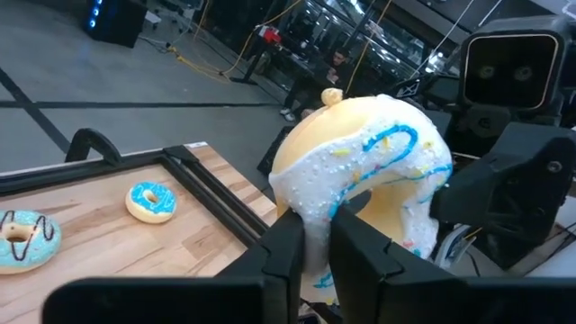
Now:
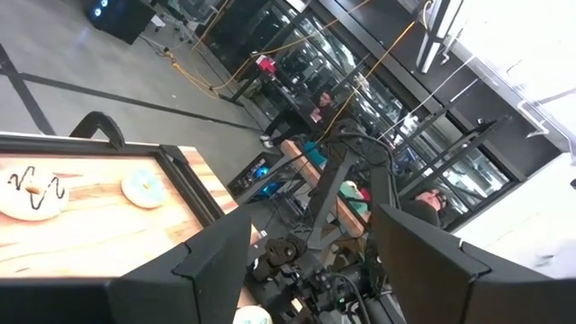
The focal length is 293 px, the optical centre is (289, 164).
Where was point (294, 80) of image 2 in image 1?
[303, 44]
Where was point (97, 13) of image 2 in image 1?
[92, 25]
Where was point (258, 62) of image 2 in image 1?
[262, 34]
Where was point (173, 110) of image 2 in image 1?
[187, 104]
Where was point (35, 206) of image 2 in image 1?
[19, 257]
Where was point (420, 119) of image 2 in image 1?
[446, 54]
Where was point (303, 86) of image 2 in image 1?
[314, 49]
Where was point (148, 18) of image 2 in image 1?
[141, 17]
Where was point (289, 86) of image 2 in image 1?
[299, 52]
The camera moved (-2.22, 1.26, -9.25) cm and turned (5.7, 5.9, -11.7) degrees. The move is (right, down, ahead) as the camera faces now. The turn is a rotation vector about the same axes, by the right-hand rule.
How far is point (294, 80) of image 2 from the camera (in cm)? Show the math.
Match in image 1: (303, 44)
Lens distortion: small
Corrected for the turn = (303, 44) rotated by (-5.7, -5.9, 11.7) degrees = (293, 79)
Parallax in x = 293 - 294 = -1 px, too small to triangulate
Depth by eye: about 455.0 cm
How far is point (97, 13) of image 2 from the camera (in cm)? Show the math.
Match in image 1: (92, 25)
Lens distortion: small
Corrected for the turn = (92, 25) rotated by (-5.7, -5.9, 11.7) degrees = (88, 10)
Parallax in x = 88 - 97 = -9 px, too small to triangulate
Depth by eye: about 308.8 cm
